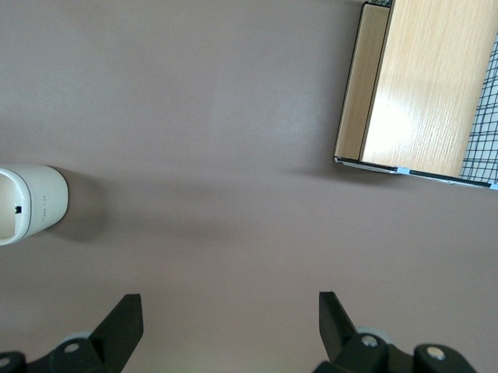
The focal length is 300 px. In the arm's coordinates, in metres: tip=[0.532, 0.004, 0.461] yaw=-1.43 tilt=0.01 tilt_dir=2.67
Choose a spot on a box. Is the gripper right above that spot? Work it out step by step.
Box: pixel (424, 85)
Spot straight below the gripper: (249, 183)
Offset right in the image ≈ 0.255 m
Offset up in the image ≈ 0.156 m
Image right, in the arm's axes = (cos(yaw), sin(yaw)) = (cos(-1.43), sin(-1.43)) = (0.140, -0.990)
Image up, in the arm's axes = (-sin(yaw), cos(yaw)) = (0.990, 0.140)
Move = offset right * image right + offset up * image up = 0.255 * (0.140, -0.990) + 0.156 * (0.990, 0.140) = (0.190, -0.231) m
Goal = tip + move = (0.532, 0.004) + (0.190, -0.231) = (0.722, -0.227) m
Distance to move = sqrt(0.190^2 + (-0.231)^2) = 0.299 m
Lined up (within 0.02 m)? 0.299 >= 0.02, so no
